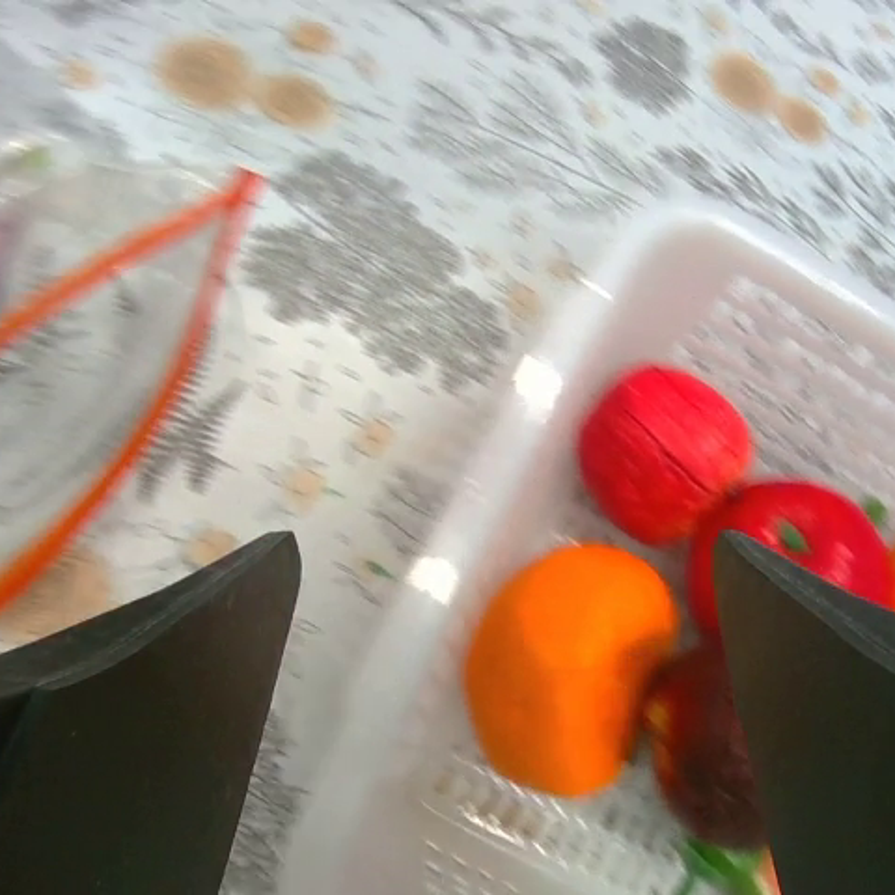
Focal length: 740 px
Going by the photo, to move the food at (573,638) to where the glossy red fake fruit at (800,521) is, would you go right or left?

right

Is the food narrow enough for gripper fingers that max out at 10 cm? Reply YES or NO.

YES.

